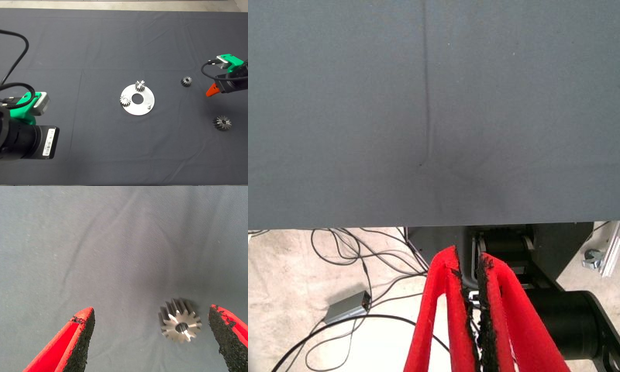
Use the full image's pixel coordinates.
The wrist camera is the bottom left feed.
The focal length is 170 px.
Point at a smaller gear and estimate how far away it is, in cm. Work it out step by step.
Position in the image: (180, 320)
Endpoints: (175, 298), (184, 341)
Apparent span = √((184 − 175)² + (341 − 298)²) = 44 px
Actual span ≈ 5.5 cm
Distance = focal length × actual span / apparent span = 170 × 5.5 / 44 = 21.2 cm
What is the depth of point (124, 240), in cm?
19.2
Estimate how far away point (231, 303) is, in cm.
22.1
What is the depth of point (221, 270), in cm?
20.8
